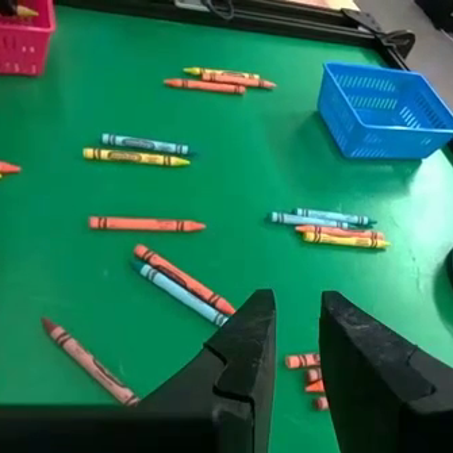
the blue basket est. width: 6.3 inches.
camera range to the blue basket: 23.0 inches.
